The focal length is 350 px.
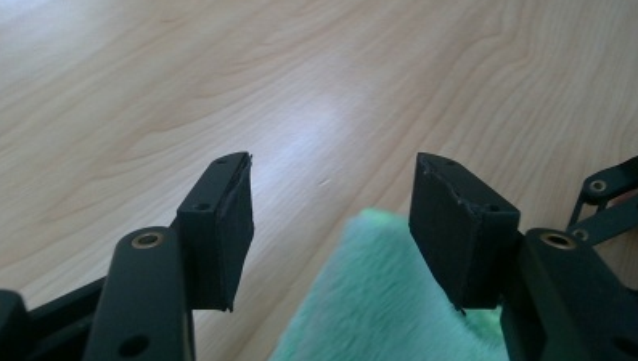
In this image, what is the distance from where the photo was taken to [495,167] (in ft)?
0.703

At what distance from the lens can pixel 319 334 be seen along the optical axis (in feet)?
0.509

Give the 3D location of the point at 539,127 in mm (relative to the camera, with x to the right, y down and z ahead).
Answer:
(146, -35, 234)

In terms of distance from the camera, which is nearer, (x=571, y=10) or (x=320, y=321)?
(x=320, y=321)

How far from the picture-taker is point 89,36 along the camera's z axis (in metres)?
0.191

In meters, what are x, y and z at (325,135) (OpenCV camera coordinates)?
(0.003, -0.025, 0.198)

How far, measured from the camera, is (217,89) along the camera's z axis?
7.69 inches

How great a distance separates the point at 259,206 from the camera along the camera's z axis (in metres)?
0.175

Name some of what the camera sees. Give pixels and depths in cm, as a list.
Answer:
- green towel [380, 312]: 16.1 cm

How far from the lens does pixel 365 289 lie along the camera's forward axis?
0.164 meters

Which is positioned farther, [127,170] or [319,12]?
[319,12]

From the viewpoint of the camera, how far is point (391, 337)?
15.8 centimetres

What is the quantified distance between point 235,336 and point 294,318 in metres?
0.027

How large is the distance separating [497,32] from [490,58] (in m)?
0.028

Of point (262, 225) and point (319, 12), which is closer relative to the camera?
point (262, 225)

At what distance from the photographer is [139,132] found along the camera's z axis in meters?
0.177

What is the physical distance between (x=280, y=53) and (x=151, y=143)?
93mm

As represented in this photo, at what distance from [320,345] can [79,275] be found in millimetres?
110
